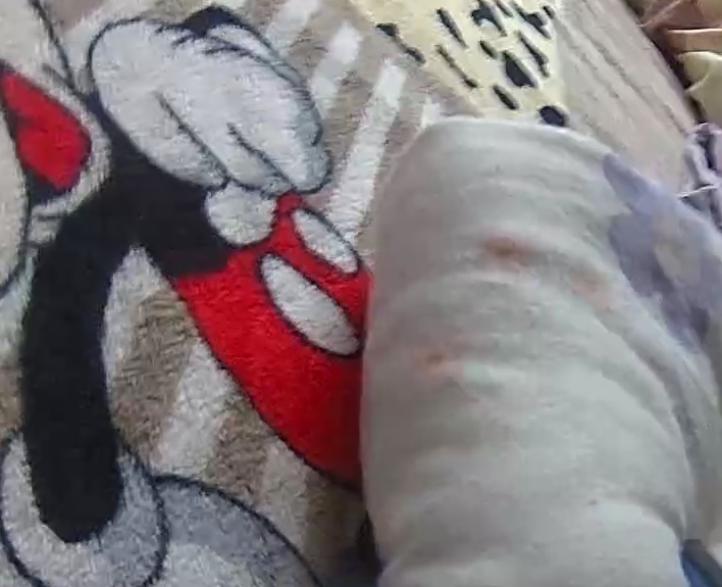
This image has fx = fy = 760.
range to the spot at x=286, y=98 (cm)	23.7
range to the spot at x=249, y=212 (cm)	19.7
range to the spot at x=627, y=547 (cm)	10.5
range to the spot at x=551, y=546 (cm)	10.5
